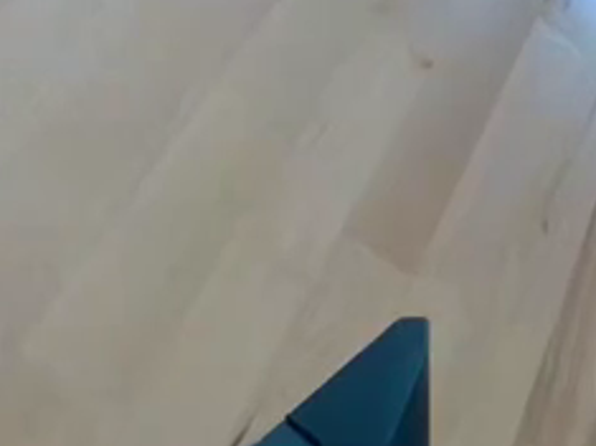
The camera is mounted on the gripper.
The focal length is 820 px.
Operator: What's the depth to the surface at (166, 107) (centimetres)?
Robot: Its depth is about 41.1 centimetres.
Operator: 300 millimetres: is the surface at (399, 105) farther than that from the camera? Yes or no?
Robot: yes
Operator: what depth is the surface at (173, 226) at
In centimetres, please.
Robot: About 39.5 centimetres.
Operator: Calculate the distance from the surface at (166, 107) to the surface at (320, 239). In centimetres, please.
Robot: Estimated: 9.9 centimetres.
